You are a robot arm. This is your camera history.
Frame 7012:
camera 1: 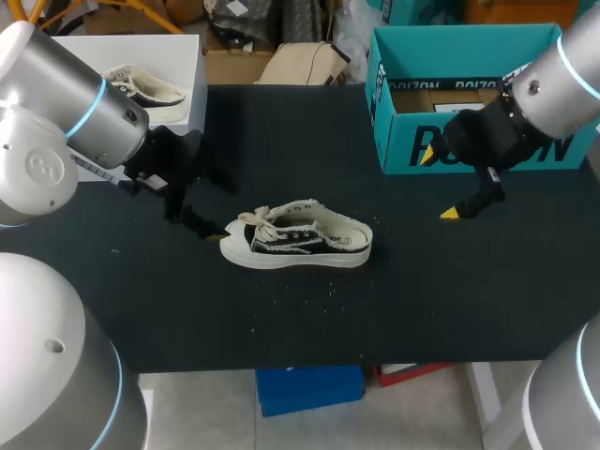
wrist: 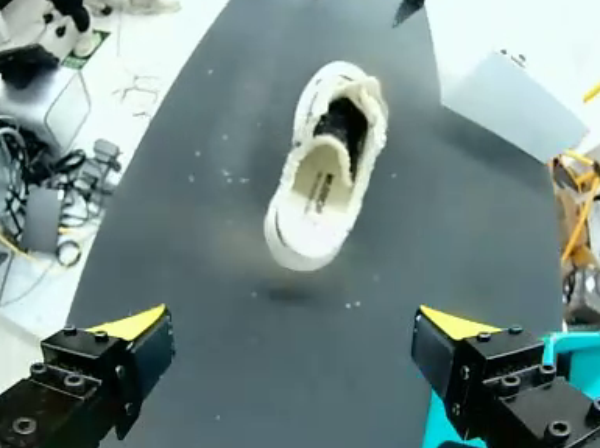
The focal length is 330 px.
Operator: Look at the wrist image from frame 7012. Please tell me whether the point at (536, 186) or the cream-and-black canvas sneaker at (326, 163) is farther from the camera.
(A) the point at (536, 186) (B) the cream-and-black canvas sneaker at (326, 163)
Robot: (A)
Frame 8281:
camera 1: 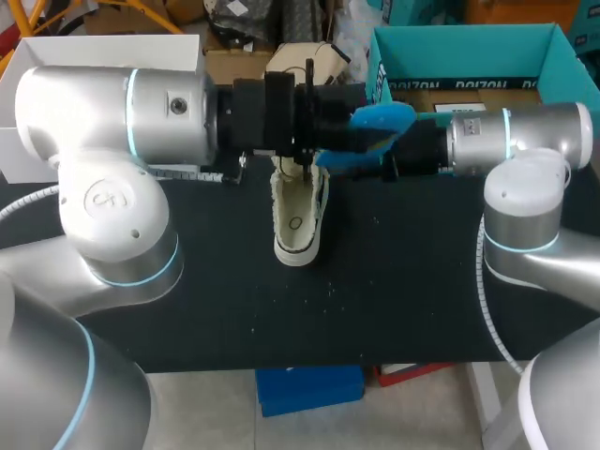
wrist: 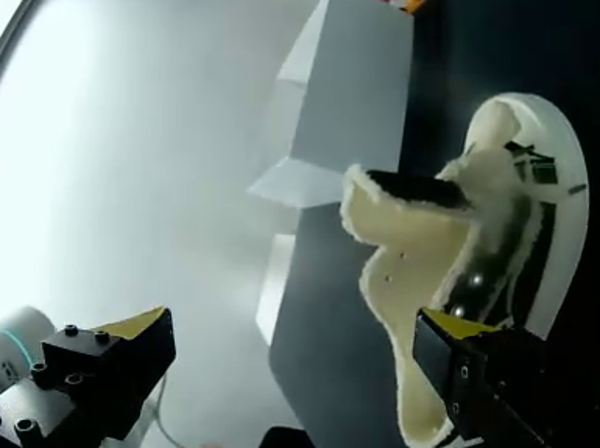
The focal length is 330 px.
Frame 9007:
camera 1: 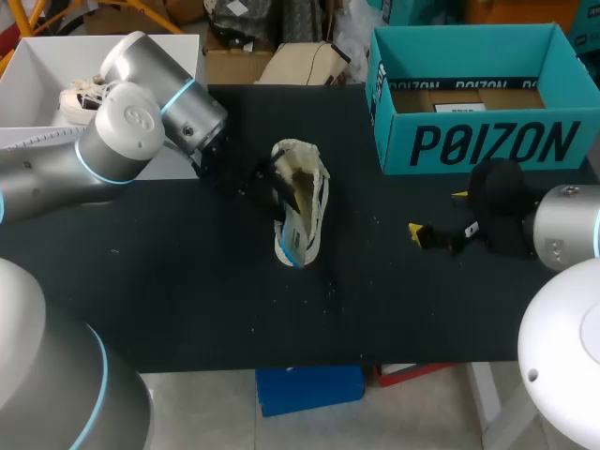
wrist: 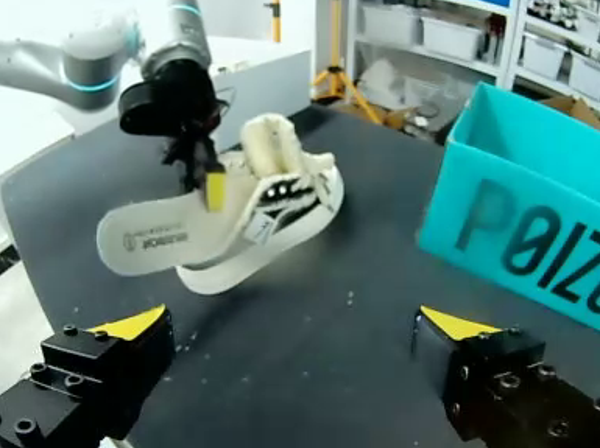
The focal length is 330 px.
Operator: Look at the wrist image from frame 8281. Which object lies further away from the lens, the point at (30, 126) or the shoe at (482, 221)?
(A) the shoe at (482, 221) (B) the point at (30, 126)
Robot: (B)
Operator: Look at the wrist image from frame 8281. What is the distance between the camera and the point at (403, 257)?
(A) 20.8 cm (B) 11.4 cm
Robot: (A)
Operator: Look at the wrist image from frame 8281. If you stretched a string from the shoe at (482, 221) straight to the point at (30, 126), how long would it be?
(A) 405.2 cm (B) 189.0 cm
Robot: (B)
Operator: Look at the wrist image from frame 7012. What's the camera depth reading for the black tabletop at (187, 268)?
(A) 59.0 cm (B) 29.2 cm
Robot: (B)
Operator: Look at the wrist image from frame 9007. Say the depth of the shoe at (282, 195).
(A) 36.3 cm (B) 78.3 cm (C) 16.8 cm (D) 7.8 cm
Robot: (A)
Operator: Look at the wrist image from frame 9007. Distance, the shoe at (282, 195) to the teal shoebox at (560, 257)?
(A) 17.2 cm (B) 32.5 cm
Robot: (B)
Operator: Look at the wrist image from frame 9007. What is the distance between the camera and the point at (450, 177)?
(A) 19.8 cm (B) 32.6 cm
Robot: (B)
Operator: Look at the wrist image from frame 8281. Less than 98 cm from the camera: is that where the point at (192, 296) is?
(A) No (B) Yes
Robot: (A)
